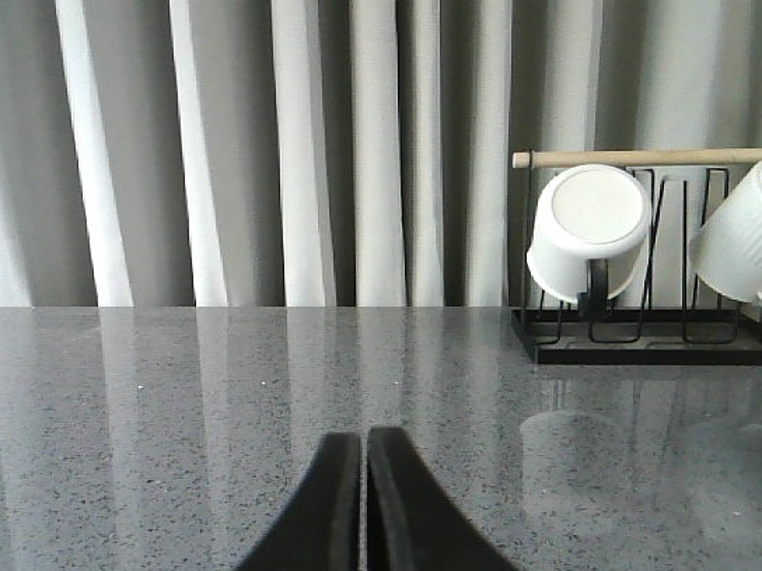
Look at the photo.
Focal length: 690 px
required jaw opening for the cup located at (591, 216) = 0.08 m.
